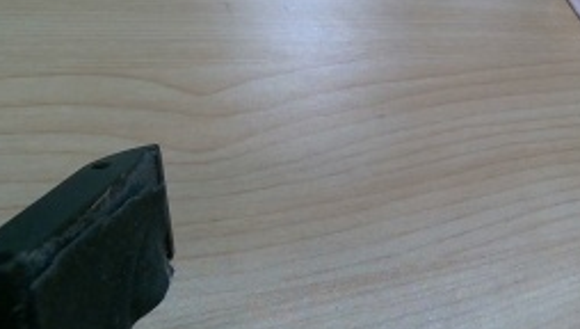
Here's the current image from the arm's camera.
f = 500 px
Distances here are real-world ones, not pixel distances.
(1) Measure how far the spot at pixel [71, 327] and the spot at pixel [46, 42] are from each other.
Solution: about 13.5 cm
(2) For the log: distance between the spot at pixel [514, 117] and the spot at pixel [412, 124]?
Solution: about 4.2 cm
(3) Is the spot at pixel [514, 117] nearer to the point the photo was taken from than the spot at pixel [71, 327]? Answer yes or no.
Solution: no
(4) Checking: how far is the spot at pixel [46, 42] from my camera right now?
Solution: about 17.4 cm
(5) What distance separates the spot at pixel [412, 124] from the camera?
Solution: about 16.6 cm
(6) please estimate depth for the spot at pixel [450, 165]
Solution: about 15.5 cm
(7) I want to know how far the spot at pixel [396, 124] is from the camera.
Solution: about 16.5 cm
